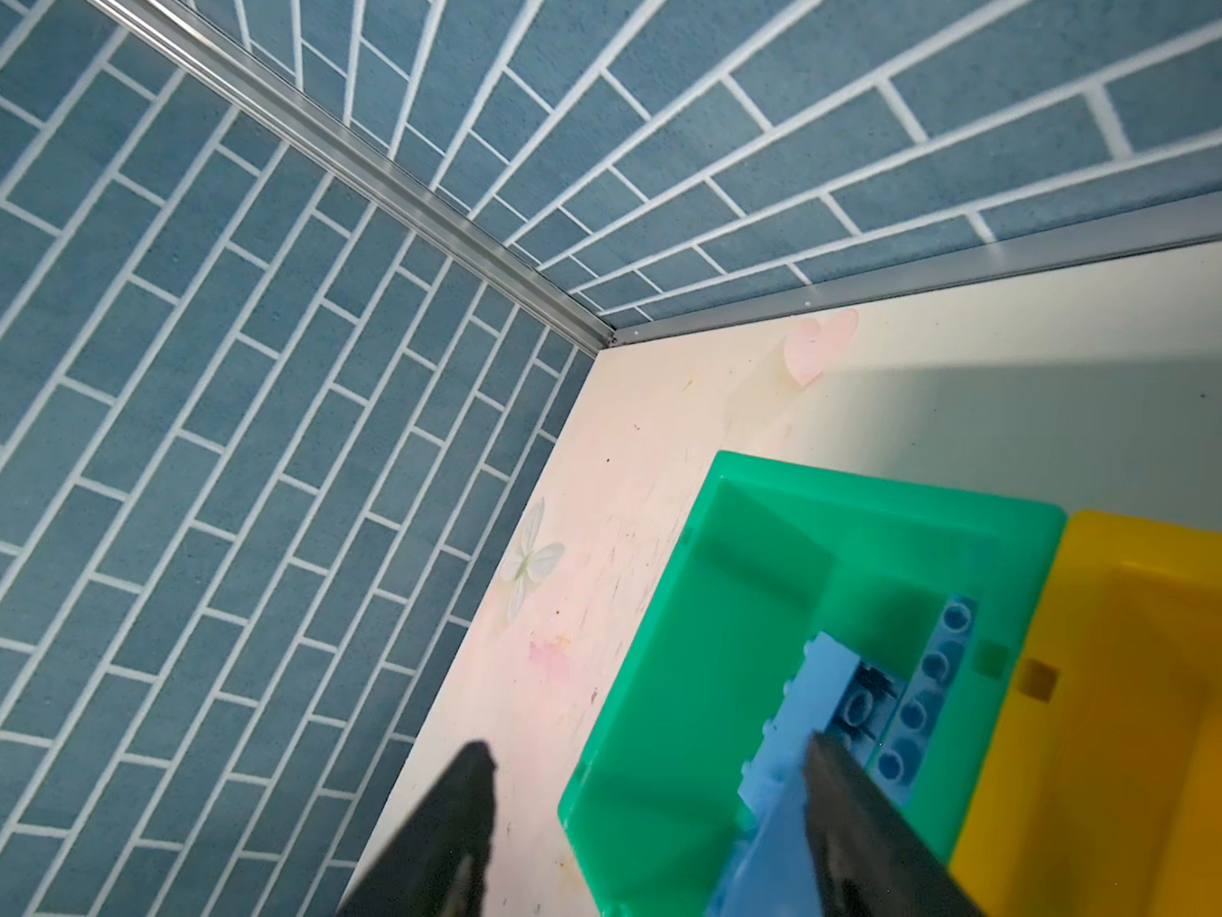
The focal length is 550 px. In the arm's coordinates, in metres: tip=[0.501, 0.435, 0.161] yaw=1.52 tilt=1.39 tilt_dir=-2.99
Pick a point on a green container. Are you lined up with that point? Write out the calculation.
Green container: at (803, 549)
Spot straight below the gripper: (1000, 895)
Gap right in the image ≈ -0.015 m
Gap up in the image ≈ 0.108 m
Image right, in the arm's axes = (cos(yaw), sin(yaw)) = (cos(1.52), sin(1.52)) = (0.051, 0.999)
Image up, in the arm's axes = (-sin(yaw), cos(yaw)) = (-0.999, 0.051)
Move = gap right · image right + gap up · image up = -0.015 · (0.051, 0.999) + 0.108 · (-0.999, 0.051) = (-0.109, -0.009) m
Target = tip + move = (0.501, 0.435) + (-0.109, -0.009) = (0.392, 0.426) m
Length of the move = √((-0.109)² + (-0.009)²) = 0.109 m
Lined up (within 0.02 m)? 0.109 ≥ 0.02, so no
